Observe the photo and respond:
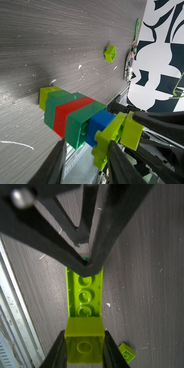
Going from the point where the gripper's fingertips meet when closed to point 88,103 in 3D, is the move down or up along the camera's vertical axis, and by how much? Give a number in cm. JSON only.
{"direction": "up", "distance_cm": 3.3}

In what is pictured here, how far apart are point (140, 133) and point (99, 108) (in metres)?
0.052

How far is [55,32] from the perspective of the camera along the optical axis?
151 mm

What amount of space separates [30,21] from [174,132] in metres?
0.194

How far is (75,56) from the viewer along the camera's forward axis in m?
0.207

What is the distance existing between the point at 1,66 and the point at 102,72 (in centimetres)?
26.8

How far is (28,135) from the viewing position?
0.167 m

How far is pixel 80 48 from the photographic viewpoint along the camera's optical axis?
21.0 cm

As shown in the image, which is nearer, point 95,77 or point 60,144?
point 60,144

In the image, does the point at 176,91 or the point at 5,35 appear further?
the point at 176,91

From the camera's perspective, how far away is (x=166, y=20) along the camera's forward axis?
566 millimetres

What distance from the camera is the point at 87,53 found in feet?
0.779

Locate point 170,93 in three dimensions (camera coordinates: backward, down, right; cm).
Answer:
(-66.3, 1.1, 47.2)

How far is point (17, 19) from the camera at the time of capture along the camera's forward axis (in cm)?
10.7

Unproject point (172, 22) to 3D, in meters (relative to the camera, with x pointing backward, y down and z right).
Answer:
(-0.557, -0.338, 0.419)

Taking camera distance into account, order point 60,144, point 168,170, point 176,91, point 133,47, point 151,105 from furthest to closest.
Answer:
point 151,105
point 176,91
point 133,47
point 168,170
point 60,144

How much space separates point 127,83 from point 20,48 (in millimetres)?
668

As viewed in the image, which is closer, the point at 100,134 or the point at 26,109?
the point at 100,134

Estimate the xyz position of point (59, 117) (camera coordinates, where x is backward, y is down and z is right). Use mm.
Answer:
(-118, 27, -38)

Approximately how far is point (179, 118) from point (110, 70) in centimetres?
27.6

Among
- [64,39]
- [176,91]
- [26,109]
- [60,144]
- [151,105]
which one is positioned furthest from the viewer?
[151,105]

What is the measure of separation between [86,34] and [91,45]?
2.9 centimetres

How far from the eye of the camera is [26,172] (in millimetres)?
189

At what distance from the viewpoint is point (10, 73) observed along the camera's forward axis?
0.117m

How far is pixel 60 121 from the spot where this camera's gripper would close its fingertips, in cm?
3.9

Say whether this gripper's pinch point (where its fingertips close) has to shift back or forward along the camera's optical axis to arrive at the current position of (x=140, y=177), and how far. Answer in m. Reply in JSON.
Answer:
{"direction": "back", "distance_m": 0.038}

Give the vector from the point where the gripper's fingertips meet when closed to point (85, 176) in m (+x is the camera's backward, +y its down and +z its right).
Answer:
(-0.414, 0.336, -0.028)
